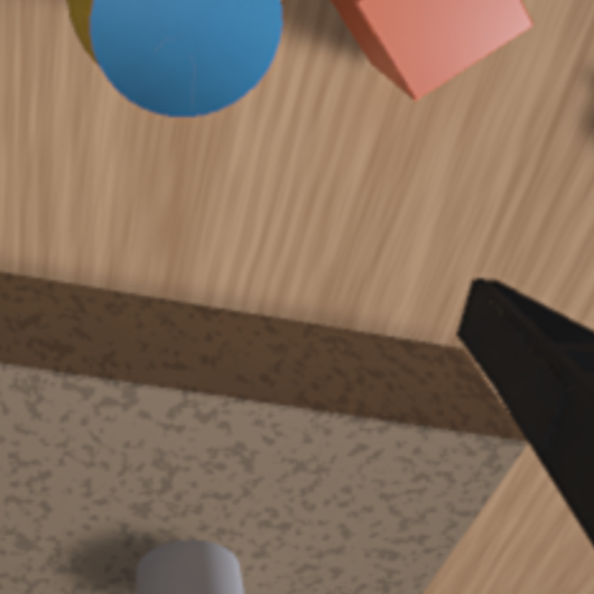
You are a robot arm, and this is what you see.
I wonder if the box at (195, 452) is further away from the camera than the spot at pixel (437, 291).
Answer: No.
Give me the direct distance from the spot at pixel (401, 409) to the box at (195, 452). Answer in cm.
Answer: 7.0 cm.
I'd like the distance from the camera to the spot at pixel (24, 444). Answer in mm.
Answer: 198 mm.
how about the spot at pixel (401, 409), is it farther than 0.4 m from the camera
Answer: No.
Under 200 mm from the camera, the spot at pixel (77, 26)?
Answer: Yes.
